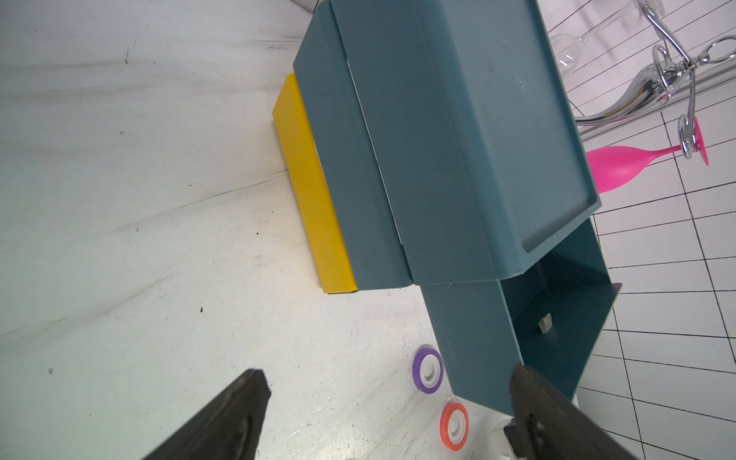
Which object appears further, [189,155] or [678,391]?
[678,391]

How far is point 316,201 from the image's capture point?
24.7 centimetres

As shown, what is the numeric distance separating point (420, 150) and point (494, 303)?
87 mm

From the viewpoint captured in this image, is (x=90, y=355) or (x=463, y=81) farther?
(x=90, y=355)

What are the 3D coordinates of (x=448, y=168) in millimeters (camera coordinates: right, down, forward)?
(37, -30, 135)

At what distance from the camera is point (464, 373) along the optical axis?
16.3 centimetres

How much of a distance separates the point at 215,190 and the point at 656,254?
0.86 meters

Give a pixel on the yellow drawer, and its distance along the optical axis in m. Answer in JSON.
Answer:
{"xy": [314, 191], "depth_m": 0.244}

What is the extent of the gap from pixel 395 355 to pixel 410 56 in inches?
12.54

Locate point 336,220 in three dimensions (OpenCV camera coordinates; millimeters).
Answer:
(-37, -8, 231)

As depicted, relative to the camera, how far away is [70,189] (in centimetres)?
19.3

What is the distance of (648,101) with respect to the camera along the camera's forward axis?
381 millimetres

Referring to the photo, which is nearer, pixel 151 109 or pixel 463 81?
pixel 463 81

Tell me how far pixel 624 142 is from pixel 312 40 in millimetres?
795

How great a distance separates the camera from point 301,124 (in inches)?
9.32

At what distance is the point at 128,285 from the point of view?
0.20 m

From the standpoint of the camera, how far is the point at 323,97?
0.664ft

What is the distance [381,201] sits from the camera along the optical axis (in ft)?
0.58
